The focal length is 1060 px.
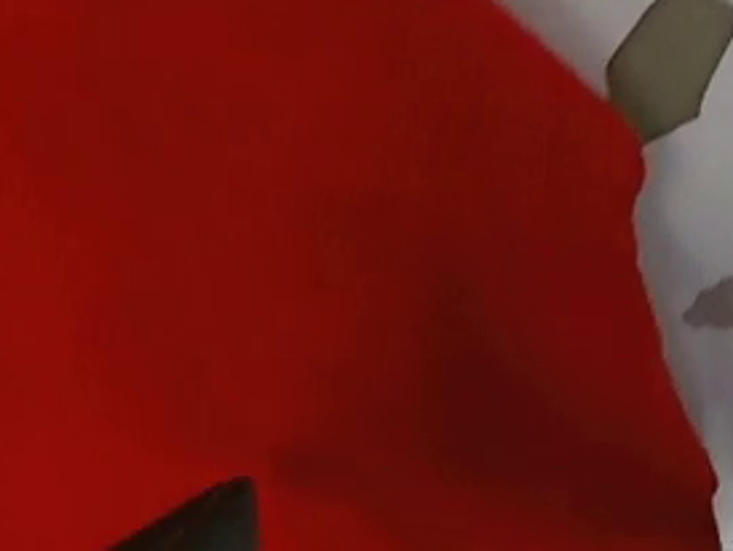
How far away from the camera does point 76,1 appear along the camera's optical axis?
125 mm

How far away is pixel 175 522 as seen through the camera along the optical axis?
12.6cm

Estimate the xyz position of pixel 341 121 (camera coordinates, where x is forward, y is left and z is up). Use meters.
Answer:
(0.127, 0.003, 0.018)

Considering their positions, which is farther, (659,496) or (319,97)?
(659,496)

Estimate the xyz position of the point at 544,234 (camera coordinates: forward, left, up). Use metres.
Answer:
(0.129, -0.022, 0.005)

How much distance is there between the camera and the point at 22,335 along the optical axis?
15.3 cm

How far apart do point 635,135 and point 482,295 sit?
0.093ft

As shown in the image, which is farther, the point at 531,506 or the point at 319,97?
the point at 531,506

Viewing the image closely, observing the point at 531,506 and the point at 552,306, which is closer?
the point at 552,306

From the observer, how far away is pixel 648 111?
122mm

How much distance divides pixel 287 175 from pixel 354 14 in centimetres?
2.2

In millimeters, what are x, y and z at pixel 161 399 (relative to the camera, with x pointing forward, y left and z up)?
(155, 29, -18)

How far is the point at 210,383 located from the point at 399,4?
61 millimetres

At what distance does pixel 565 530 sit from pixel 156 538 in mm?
66

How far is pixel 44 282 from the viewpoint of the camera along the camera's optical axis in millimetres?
147

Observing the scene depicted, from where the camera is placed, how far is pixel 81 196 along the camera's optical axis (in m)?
0.139

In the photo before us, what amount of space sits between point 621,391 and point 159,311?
0.208ft

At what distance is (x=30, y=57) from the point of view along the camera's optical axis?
0.426 ft

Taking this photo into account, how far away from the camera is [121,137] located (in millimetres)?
133

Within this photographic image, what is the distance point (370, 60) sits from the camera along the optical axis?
122 mm
